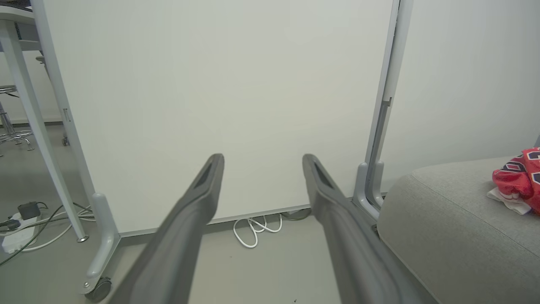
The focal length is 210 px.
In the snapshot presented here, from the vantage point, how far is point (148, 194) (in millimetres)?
673

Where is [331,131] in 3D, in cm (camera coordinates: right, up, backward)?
(22.3, 5.2, -75.1)

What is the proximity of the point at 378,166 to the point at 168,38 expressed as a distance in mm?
879

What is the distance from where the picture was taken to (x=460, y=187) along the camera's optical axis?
18.32 inches

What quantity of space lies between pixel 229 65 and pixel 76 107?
433mm

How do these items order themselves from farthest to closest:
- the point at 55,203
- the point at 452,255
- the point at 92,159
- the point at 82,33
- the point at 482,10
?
the point at 55,203 → the point at 482,10 → the point at 92,159 → the point at 82,33 → the point at 452,255

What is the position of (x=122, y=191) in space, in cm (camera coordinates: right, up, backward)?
(-47.5, -14.9, -65.0)

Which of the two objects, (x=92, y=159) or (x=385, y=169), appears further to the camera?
(x=385, y=169)

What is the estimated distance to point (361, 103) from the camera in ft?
2.427

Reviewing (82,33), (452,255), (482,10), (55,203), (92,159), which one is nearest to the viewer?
(452,255)

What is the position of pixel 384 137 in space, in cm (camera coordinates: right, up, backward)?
(45.8, 3.2, -82.0)

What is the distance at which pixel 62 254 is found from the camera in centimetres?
69.2

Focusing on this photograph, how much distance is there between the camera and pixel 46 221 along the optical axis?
81.5 centimetres

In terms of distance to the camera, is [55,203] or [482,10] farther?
[55,203]

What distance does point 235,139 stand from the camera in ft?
2.221

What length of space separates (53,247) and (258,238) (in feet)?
2.538

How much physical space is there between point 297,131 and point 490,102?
3.045 feet

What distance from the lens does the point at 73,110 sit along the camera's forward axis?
538 millimetres

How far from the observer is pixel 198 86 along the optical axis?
59.3cm

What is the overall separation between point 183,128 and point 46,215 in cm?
84.6

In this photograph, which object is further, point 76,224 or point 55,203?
point 55,203

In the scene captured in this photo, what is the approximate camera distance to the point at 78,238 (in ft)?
2.491

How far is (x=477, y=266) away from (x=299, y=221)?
0.577 meters
